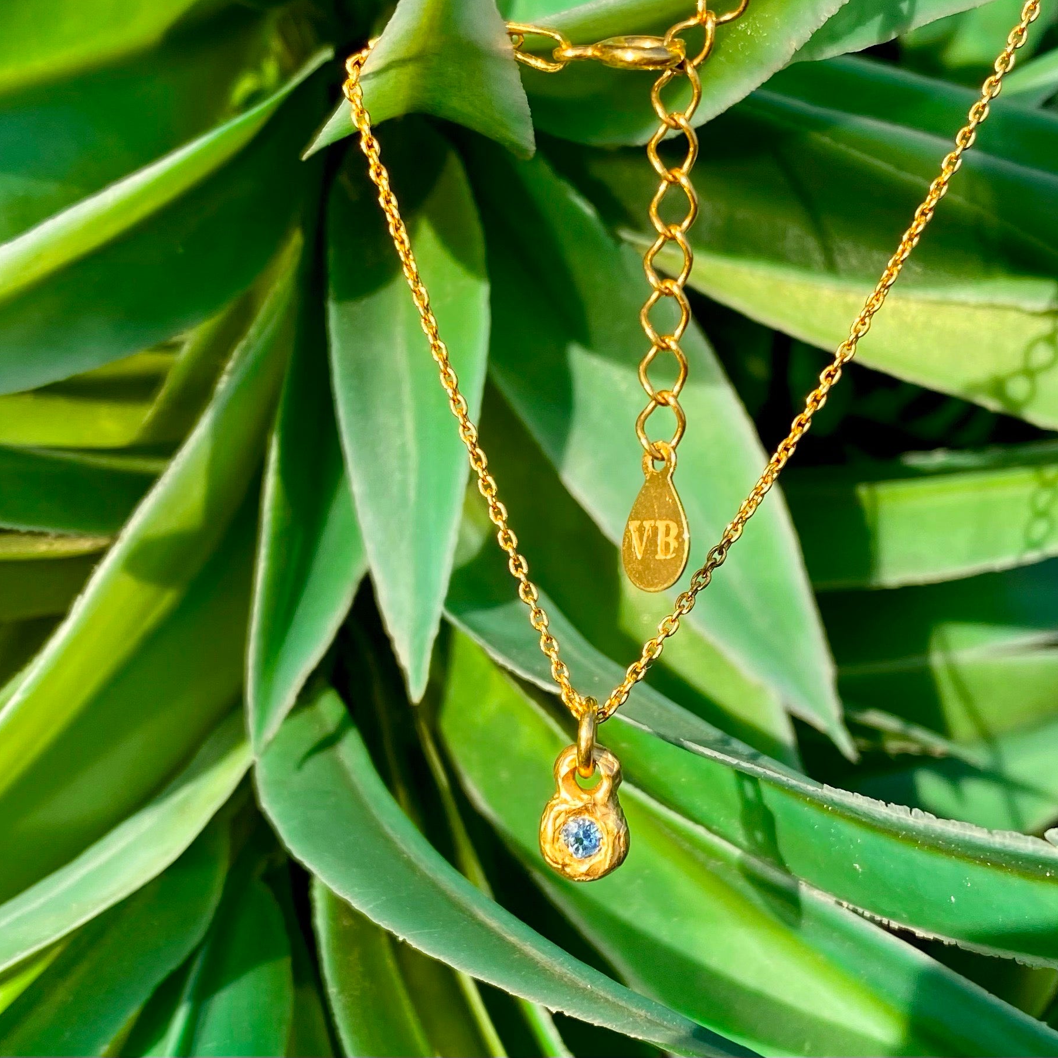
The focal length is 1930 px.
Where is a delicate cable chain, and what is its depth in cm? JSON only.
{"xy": [842, 359], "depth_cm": 15.5}
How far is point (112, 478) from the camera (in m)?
0.16
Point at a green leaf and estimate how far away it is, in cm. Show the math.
Position in the image: (599, 411)
Opposite edges: (480, 170), (844, 747)
Size in the image = sqrt((844 - 480)**2 + (747 - 170)**2) = 682 px
Physical size ~ 5.8 cm
Distance = focal length * physical size / size in the image = 1930 * 5.8 / 682 = 16.4 cm
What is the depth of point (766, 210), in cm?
16.4
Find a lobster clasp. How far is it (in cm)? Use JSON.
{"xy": [629, 52], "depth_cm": 14.5}
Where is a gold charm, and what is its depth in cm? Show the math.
Position in the image: (584, 813)
Opposite edges: (581, 883), (591, 713)
Size in the image = sqrt((591 - 581)**2 + (883 - 713)**2) = 170 px
Physical size ~ 1.3 cm
Distance = focal length * physical size / size in the image = 1930 * 1.3 / 170 = 14.8 cm
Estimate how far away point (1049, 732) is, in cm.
18.9
